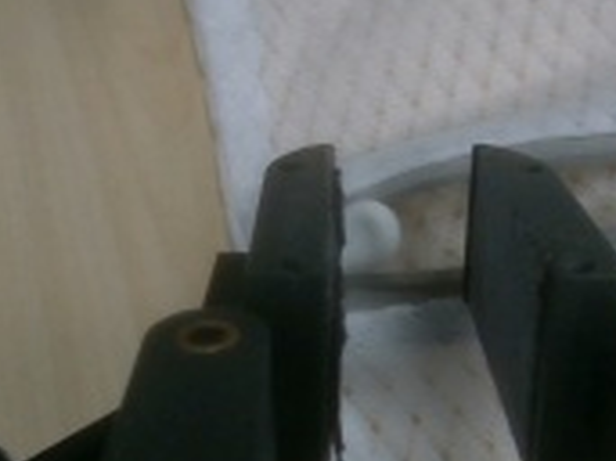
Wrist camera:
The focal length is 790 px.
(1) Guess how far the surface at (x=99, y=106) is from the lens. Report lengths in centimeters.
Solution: Approximately 15.6 cm.
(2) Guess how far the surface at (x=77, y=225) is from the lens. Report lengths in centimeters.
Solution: Approximately 15.1 cm.
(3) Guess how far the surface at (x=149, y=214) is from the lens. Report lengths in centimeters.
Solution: Approximately 15.0 cm.
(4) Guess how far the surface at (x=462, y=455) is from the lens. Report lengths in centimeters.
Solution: Approximately 13.4 cm.
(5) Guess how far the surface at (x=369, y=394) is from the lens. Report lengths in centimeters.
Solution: Approximately 13.9 cm.
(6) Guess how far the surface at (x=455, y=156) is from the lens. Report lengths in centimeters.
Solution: Approximately 13.3 cm.
